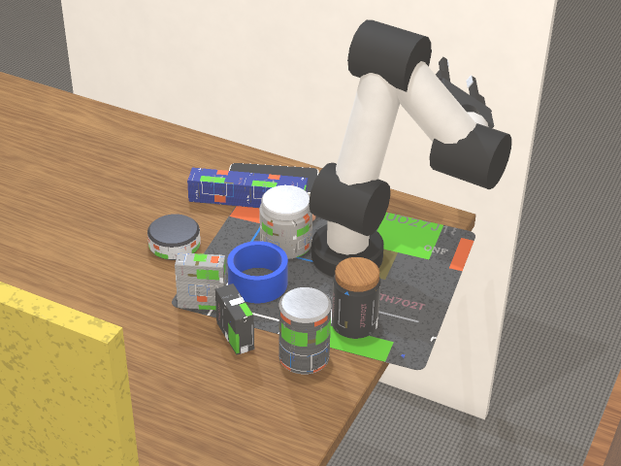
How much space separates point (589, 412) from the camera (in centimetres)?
267.9

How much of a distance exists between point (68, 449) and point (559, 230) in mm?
2434

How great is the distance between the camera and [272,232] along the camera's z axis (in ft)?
5.949

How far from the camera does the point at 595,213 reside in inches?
129.24

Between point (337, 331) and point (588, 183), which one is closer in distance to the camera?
point (337, 331)

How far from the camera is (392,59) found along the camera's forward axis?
167.1 cm

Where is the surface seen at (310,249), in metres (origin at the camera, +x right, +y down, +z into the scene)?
(-0.001, 0.026, 1.869)

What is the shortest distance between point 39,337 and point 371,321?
0.852m

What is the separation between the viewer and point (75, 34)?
254.8 cm

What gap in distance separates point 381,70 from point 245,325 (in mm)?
428

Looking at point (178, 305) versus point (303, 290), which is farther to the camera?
point (178, 305)

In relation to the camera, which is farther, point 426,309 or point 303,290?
point 426,309

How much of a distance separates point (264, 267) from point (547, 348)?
1239 millimetres

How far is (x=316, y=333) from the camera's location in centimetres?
159.5

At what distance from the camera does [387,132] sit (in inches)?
68.08

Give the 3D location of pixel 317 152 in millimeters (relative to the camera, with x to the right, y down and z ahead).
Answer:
(16, -171, 2423)

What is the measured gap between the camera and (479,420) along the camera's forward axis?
2652mm
